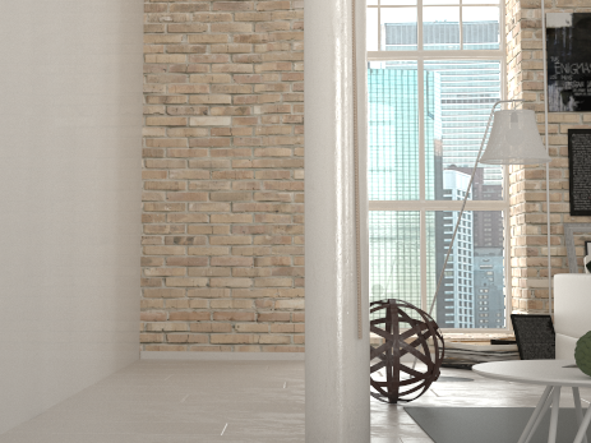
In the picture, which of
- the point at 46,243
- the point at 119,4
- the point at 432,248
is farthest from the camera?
the point at 432,248

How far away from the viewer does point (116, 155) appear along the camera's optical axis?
774cm

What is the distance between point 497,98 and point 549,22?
0.92 m

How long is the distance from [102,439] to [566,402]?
8.74 feet

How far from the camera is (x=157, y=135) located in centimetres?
897

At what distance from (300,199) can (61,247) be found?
3218 millimetres

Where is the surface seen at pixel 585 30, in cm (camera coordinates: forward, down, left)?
(895, -150, -226)

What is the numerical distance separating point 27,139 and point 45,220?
1.75 ft

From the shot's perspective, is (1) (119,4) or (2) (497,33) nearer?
(1) (119,4)

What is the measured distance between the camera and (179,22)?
9000 mm

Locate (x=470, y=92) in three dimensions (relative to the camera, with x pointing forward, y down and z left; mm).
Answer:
(9655, -1093, -1473)

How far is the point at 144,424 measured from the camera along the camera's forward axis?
5.17 meters

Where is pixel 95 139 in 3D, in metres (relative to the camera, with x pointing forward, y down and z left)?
(6.92, -0.50, 1.23)

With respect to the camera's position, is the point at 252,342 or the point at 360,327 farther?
the point at 252,342

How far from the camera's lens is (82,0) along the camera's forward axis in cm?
648

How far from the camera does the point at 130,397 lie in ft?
20.4

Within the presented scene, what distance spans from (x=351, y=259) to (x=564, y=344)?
12.4ft

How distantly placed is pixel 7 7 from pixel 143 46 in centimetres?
420

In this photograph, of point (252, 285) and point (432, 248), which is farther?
point (432, 248)

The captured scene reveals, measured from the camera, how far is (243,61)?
8987 mm

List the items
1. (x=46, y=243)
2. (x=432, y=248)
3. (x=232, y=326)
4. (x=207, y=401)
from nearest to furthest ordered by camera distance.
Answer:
(x=46, y=243), (x=207, y=401), (x=232, y=326), (x=432, y=248)

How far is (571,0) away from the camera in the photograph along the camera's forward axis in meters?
8.98

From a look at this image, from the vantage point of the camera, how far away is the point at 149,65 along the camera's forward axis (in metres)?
8.98
